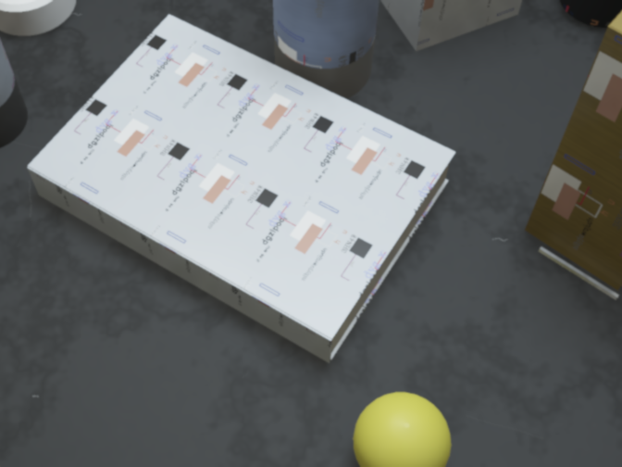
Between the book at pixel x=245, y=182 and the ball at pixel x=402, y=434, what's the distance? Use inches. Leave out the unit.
8.1
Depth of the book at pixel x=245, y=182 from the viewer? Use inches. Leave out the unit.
25.0
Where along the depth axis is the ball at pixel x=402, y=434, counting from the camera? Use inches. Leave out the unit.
20.6
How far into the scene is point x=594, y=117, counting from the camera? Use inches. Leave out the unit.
21.1
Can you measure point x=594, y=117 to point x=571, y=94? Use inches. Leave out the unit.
7.6
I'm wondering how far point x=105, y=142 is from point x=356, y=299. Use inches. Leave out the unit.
8.3
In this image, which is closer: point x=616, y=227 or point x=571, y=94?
point x=616, y=227
